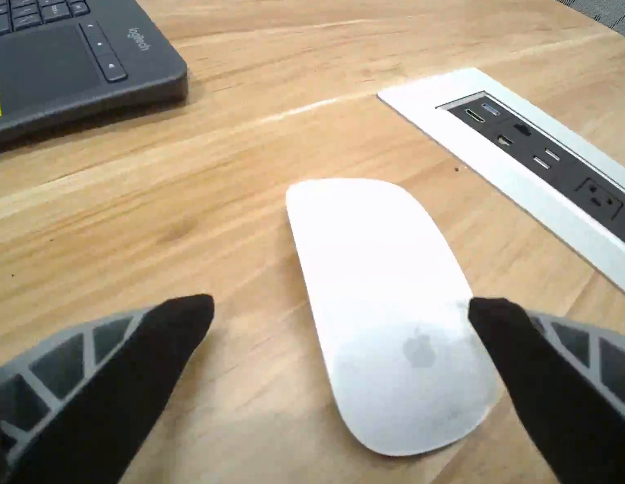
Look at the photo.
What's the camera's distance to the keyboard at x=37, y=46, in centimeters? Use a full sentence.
Measured from the camera, the keyboard at x=37, y=46 is 19.3cm away.
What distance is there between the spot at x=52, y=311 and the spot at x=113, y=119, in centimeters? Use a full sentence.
The distance from the spot at x=52, y=311 to the spot at x=113, y=119 is 10.5cm.
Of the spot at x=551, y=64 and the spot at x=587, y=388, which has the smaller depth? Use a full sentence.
Looking at the spot at x=551, y=64 and the spot at x=587, y=388, what sits nearer the lens is the spot at x=587, y=388.
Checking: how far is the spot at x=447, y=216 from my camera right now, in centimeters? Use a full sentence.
From the lens, the spot at x=447, y=216 is about 18.5cm away.
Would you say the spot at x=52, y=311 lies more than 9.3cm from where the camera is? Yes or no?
Yes
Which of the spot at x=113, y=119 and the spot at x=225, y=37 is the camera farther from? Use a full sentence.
Between the spot at x=113, y=119 and the spot at x=225, y=37, the object deeper in the scene is the spot at x=225, y=37.
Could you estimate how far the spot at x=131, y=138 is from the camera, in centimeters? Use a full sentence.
The spot at x=131, y=138 appears at a camera distance of 18.4cm.
